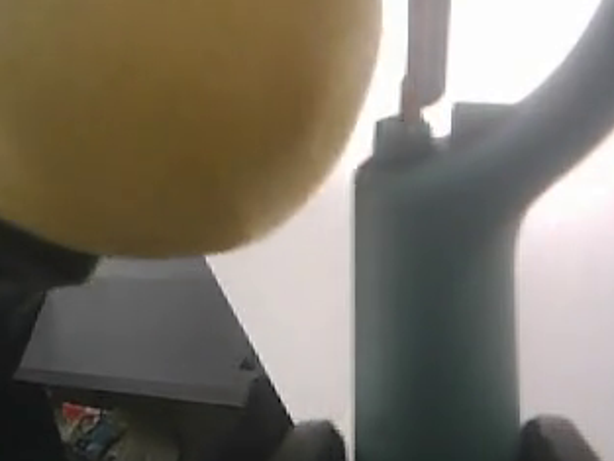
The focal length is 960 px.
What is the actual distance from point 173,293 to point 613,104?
1.59m

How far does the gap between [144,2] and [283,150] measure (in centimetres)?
2.1

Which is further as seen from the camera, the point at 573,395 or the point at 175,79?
the point at 573,395

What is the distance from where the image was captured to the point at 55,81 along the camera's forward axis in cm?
10.0

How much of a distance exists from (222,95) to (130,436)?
70.29 inches

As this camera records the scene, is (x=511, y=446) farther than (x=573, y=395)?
No

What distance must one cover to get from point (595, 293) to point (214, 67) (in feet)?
1.05

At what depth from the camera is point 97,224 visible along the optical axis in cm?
11.1

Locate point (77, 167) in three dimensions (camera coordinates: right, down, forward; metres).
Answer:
(-0.024, -0.007, 0.105)

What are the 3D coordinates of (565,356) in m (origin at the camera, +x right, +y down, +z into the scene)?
(0.108, 0.053, 0.397)

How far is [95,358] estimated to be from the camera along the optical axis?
1697 mm

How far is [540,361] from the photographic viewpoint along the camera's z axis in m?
0.41

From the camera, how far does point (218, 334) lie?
1709mm

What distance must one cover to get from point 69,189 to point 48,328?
5.319 feet

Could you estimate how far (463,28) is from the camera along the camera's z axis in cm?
56.5

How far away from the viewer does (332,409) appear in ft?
1.90

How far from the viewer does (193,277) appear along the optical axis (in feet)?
5.47

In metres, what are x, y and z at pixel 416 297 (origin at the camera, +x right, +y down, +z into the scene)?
(0.012, 0.007, 0.101)

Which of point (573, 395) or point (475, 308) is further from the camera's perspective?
point (573, 395)

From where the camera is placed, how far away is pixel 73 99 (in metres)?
0.10

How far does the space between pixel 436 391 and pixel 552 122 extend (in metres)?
0.03
